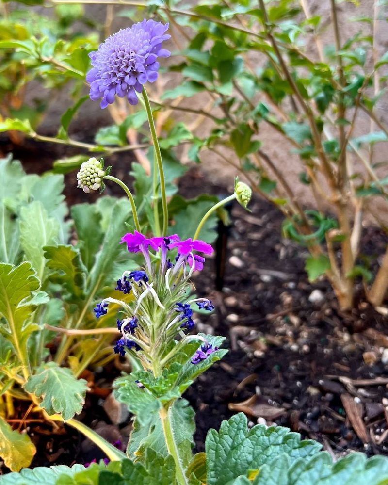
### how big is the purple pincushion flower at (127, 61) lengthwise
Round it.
5 cm

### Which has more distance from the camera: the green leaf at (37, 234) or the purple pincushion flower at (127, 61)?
the green leaf

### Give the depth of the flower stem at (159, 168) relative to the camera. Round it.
39 cm

